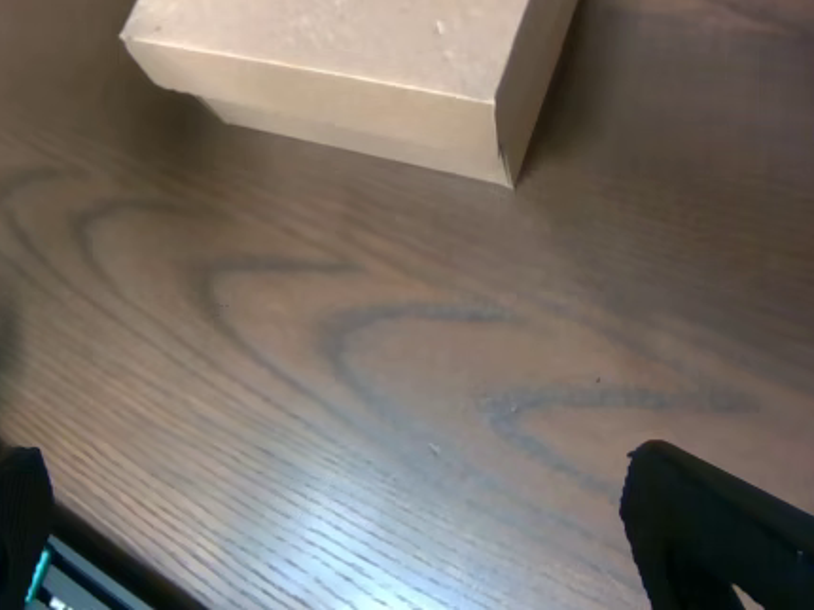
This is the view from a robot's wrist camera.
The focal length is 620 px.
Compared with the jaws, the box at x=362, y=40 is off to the right.
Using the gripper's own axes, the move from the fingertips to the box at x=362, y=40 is 1.2 cm right, 5.0 cm up and 20.0 cm forward.
